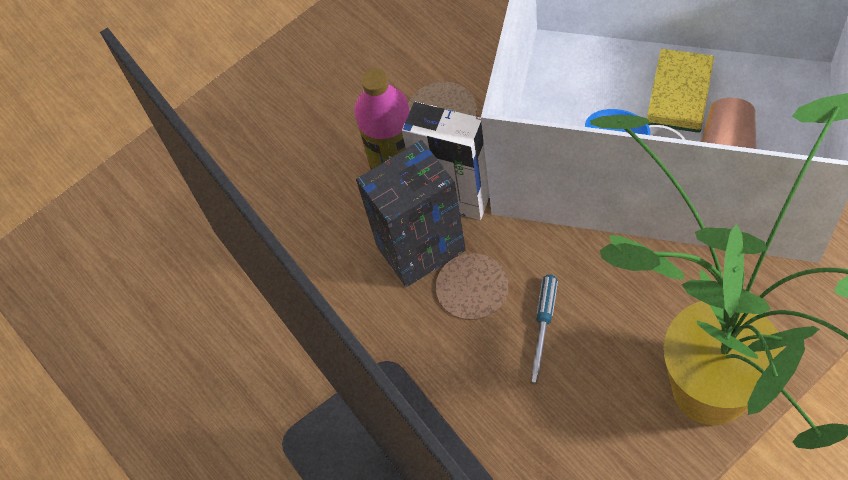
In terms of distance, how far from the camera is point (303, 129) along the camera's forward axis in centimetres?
151.7

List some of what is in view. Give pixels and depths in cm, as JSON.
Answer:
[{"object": "coaster", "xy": [472, 286], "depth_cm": 137.7}, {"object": "bottle", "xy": [380, 117], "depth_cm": 133.1}]

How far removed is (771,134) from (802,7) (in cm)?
16.1

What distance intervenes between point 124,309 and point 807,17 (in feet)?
3.058

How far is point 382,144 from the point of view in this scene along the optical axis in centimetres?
136.9

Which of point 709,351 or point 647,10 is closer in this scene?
point 709,351

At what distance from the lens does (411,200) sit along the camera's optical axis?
1250 mm

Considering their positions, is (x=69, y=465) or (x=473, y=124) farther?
(x=69, y=465)

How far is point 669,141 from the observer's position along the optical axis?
119.2cm

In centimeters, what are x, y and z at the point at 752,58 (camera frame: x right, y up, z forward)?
(43.5, 24.0, 149.0)

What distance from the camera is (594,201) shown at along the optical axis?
1.338 metres

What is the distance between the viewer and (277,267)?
34.94 inches

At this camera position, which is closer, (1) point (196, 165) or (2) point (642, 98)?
(1) point (196, 165)

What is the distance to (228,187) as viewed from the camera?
2.860 feet

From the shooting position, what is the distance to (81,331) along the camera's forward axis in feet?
4.626

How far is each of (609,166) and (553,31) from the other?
0.350 meters

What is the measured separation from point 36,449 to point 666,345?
1.267m

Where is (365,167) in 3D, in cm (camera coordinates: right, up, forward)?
(-7.7, 9.5, 147.8)
